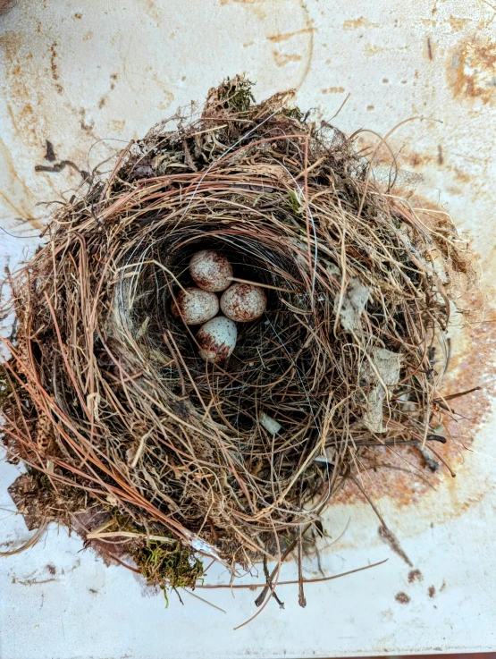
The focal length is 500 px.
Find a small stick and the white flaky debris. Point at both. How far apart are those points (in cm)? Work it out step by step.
Small stick: pixel (261, 284), depth ≈ 21.4 cm
White flaky debris: pixel (380, 384), depth ≈ 19.7 cm
Gap in the image plane ≈ 6.2 cm
Depth gap = 21.4 - 19.7 = 1.7 cm
Straight-line distance = sqrt(gap in the image plane^2 + depth gap^2) = sqrt(6.2^2 + 1.7^2) = 6.4 cm
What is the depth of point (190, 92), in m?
0.23
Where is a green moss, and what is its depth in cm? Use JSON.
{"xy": [168, 564], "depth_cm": 19.9}
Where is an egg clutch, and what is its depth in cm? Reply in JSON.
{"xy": [210, 304], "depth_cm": 23.3}
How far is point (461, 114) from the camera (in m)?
0.22
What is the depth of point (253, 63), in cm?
22.7
